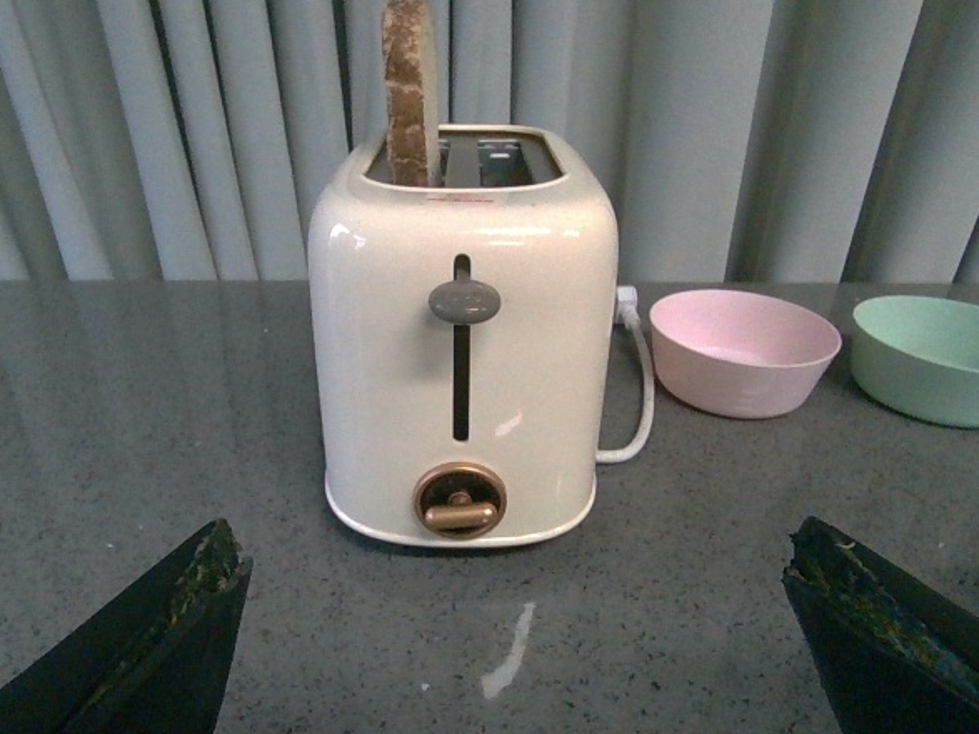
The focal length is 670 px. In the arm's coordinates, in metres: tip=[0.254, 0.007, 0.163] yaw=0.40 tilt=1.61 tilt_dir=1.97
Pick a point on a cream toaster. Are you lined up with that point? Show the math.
Cream toaster: at (464, 329)
Going straight down, the gripper lands: below the image
Offset right in the image ≈ -0.002 m
Offset up in the image ≈ 0.134 m
Image right, in the arm's axes = (cos(yaw), sin(yaw)) = (cos(0.40), sin(0.40)) = (0.921, 0.389)
Image up, in the arm's axes = (-sin(yaw), cos(yaw)) = (-0.389, 0.921)
Move = offset right · image right + offset up · image up = -0.002 · (0.921, 0.389) + 0.134 · (-0.389, 0.921) = (-0.054, 0.123) m
Target = tip + move = (0.254, 0.007) + (-0.054, 0.123) = (0.200, 0.130) m
Length of the move = √((-0.054)² + 0.123²) = 0.134 m
Lined up (within 0.02 m)? 0.134 ≥ 0.02, so no
